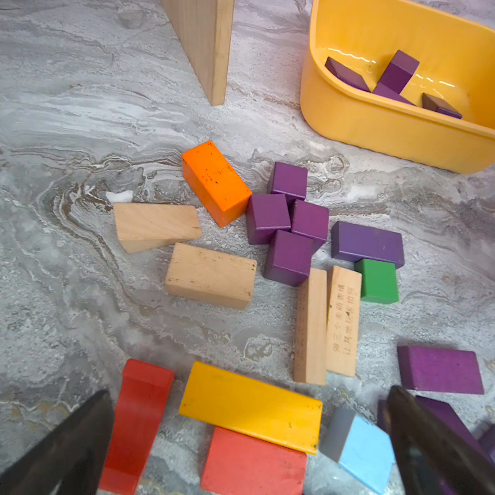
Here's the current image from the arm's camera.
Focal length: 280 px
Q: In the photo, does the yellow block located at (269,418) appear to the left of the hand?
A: no
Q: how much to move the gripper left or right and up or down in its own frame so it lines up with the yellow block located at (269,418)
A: It's 1.2 centimeters to the right and 8.5 centimeters down in the gripper's frame.
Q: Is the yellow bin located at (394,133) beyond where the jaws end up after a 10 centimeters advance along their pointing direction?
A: yes
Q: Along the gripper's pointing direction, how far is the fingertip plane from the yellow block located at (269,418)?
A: 4.9 centimeters in the pointing direction.
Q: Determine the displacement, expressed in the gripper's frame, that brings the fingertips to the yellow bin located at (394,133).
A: The fingertips will meet the yellow bin located at (394,133) after a gripper-frame move of 13.8 centimeters to the right, 5.6 centimeters up and 22.0 centimeters forward.
